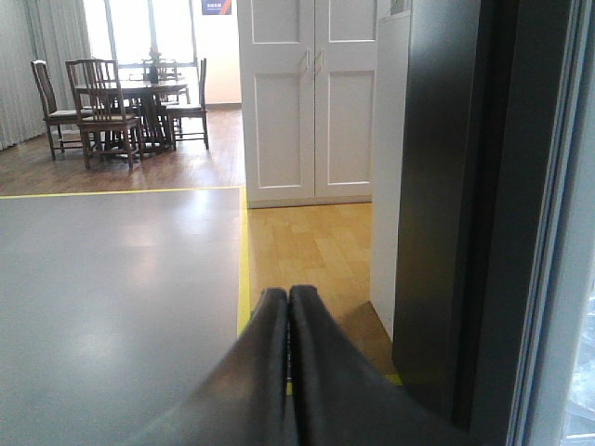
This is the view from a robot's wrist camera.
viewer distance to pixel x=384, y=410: 67 mm
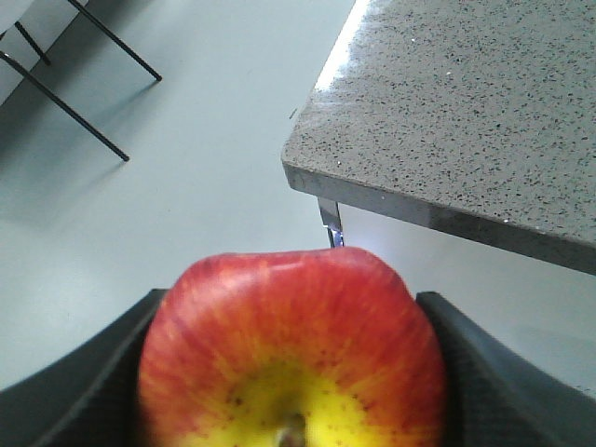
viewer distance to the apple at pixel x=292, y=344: 86 mm
